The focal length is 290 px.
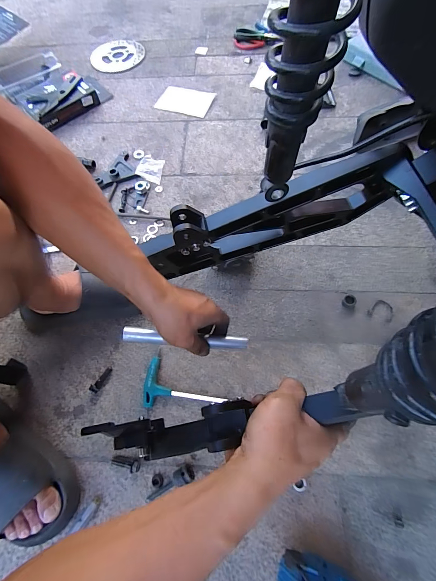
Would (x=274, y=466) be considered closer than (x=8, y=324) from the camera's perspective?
Yes

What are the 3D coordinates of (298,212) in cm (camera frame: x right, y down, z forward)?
(10.4, -10.1, 37.0)

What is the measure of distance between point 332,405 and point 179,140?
0.71 m

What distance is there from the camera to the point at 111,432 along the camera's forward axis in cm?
29.9

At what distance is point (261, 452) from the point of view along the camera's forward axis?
223 millimetres

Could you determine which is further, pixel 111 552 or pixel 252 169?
pixel 252 169

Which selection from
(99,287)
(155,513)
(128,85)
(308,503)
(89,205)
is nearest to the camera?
(155,513)

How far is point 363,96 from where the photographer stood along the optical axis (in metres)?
0.76

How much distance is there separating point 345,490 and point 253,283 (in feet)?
1.17

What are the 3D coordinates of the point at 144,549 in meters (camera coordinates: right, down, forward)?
(-0.048, 0.169, 0.187)

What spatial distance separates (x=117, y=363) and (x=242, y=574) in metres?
0.35

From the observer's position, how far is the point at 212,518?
0.20 m

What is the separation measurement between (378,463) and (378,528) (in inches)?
3.16

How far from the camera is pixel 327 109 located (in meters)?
0.75

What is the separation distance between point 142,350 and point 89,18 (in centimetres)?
118.9

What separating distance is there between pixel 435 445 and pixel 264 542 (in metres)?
0.29

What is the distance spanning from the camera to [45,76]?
80.7cm

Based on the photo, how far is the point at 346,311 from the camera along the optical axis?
52.8 centimetres

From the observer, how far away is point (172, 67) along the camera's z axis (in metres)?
0.85

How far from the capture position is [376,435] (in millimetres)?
444

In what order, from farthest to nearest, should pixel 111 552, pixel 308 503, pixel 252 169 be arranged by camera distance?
pixel 252 169 > pixel 308 503 > pixel 111 552

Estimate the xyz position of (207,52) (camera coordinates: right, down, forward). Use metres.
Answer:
(-0.032, -0.726, 0.874)
